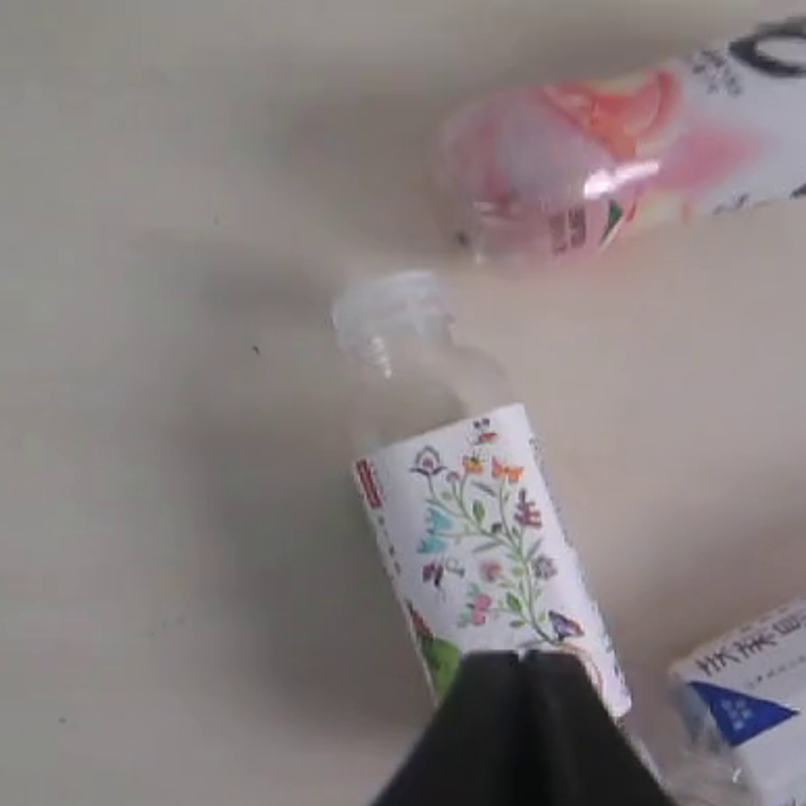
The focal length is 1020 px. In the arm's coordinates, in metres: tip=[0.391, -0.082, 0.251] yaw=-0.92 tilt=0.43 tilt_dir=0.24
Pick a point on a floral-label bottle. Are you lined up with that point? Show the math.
Floral-label bottle: pixel (471, 521)
Where the gripper would land: (405, 573)
Error right in the picture: about 0.021 m
Error up in the picture: about 0.017 m
Picture right, in the arm's axes = (cos(yaw), sin(yaw)) = (cos(-0.92), sin(-0.92)) = (0.606, -0.796)
Picture up, in the arm's axes = (-sin(yaw), cos(yaw)) = (0.796, 0.606)
Move = error right * picture right + error up * picture up = 0.021 * (0.606, -0.796) + 0.017 * (0.796, 0.606) = (0.026, -0.006) m
New position = tip + move = (0.391, -0.082) + (0.026, -0.006) = (0.417, -0.088) m
Distance to move = sqrt(0.026^2 + (-0.006)^2) = 0.027 m
Lined up (within 0.02 m)? 0.027 >= 0.02, so no
